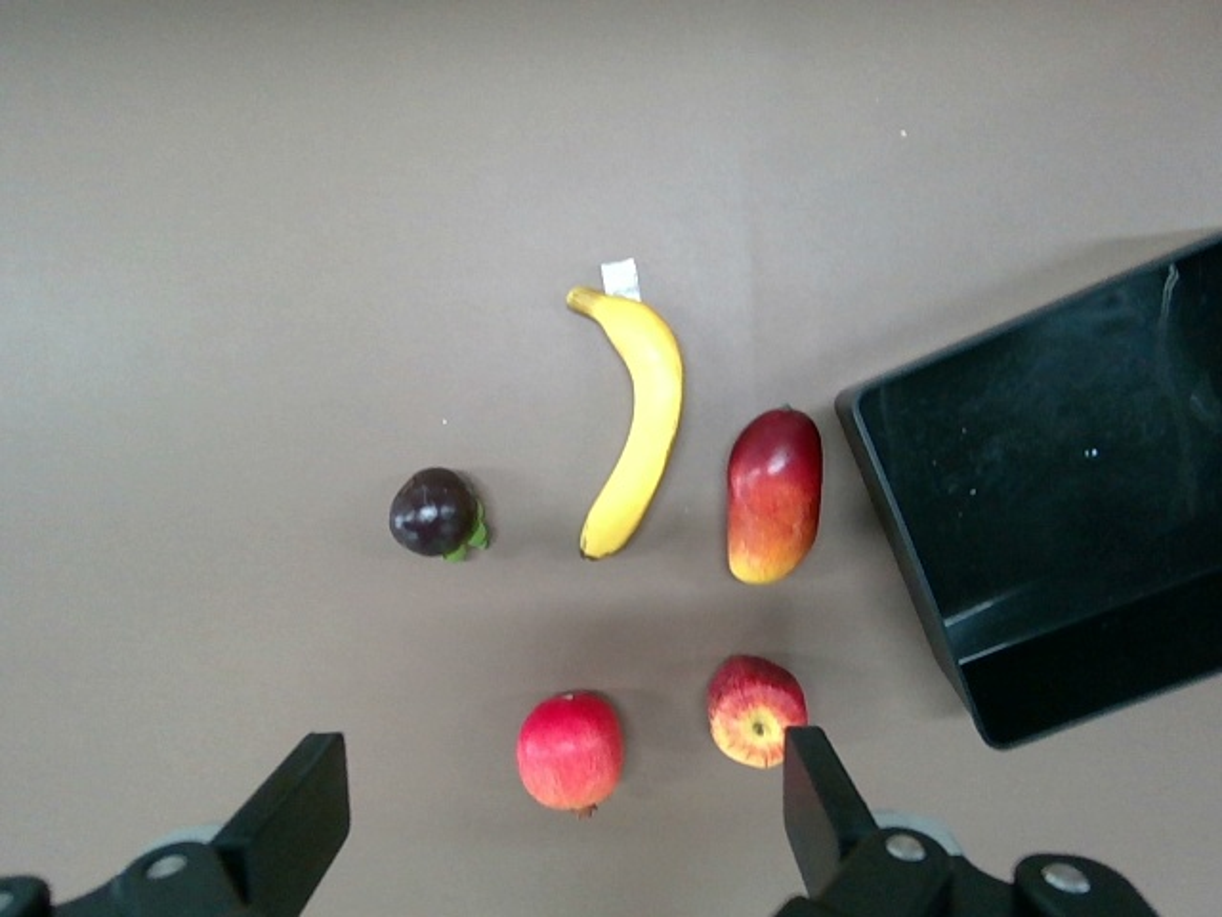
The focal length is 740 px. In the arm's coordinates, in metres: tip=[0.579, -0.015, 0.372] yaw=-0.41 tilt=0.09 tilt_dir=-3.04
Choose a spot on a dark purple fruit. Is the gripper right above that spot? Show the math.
Dark purple fruit: at (434, 507)
Where the gripper would land: (644, 489)
Gap right in the picture: about -0.141 m
Gap up in the picture: about -0.008 m
Picture right, in the arm's axes = (cos(yaw), sin(yaw)) = (cos(-0.41), sin(-0.41)) = (0.917, -0.399)
Picture up, in the arm's axes = (-sin(yaw), cos(yaw)) = (0.399, 0.917)
Move = gap right * picture right + gap up * picture up = -0.141 * (0.917, -0.399) + (-0.008) * (0.399, 0.917) = (-0.132, 0.049) m
New position = tip + move = (0.579, -0.015) + (-0.132, 0.049) = (0.447, 0.034) m
Distance to move = sqrt((-0.132)^2 + 0.049^2) = 0.141 m
Lined up (within 0.02 m)? 0.141 >= 0.02, so no
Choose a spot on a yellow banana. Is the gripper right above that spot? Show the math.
Yellow banana: at (638, 333)
Where the gripper would land: (644, 489)
Gap right in the picture: about -0.002 m
Gap up in the picture: about 0.105 m
Picture right, in the arm's axes = (cos(yaw), sin(yaw)) = (cos(-0.41), sin(-0.41)) = (0.917, -0.399)
Picture up, in the arm's axes = (-sin(yaw), cos(yaw)) = (0.399, 0.917)
Move = gap right * picture right + gap up * picture up = -0.002 * (0.917, -0.399) + 0.105 * (0.399, 0.917) = (0.040, 0.097) m
New position = tip + move = (0.579, -0.015) + (0.040, 0.097) = (0.619, 0.082) m
Distance to move = sqrt(0.040^2 + 0.097^2) = 0.105 m
Lined up (within 0.02 m)? 0.105 >= 0.02, so no
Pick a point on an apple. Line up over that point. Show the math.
Apple: at (757, 698)
Where the gripper would land: (644, 489)
Gap right in the picture: about 0.075 m
Gap up in the picture: about -0.138 m
Picture right, in the arm's axes = (cos(yaw), sin(yaw)) = (cos(-0.41), sin(-0.41)) = (0.917, -0.399)
Picture up, in the arm's axes = (-sin(yaw), cos(yaw)) = (0.399, 0.917)
Move = gap right * picture right + gap up * picture up = 0.075 * (0.917, -0.399) + (-0.138) * (0.399, 0.917) = (0.014, -0.156) m
New position = tip + move = (0.579, -0.015) + (0.014, -0.156) = (0.593, -0.171) m
Distance to move = sqrt(0.014^2 + (-0.156)^2) = 0.157 m
Already lined up (within 0.02 m)? 0.157 >= 0.02, so no
